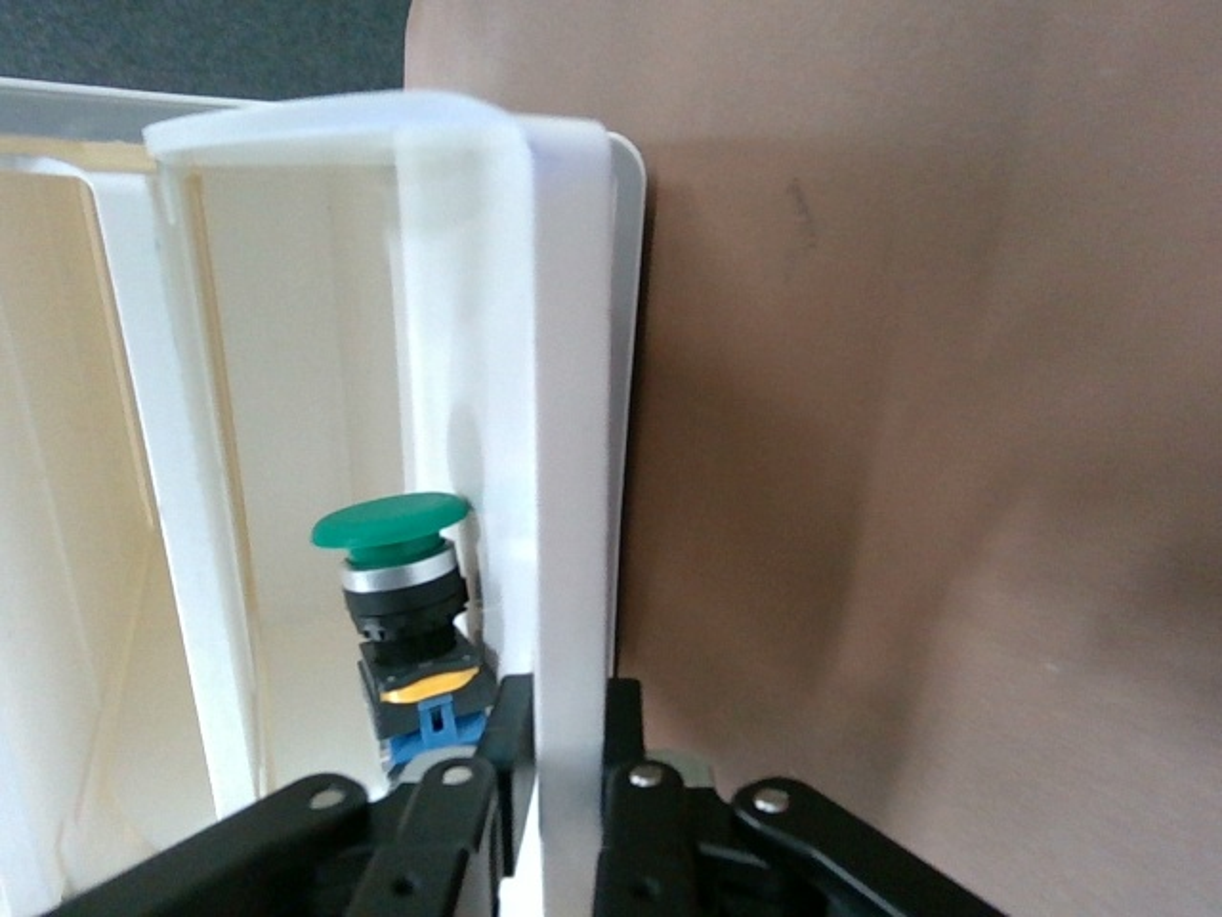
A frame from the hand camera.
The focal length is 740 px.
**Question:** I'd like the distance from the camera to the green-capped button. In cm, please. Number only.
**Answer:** 20.6

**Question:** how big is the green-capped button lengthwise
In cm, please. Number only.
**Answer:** 4.2

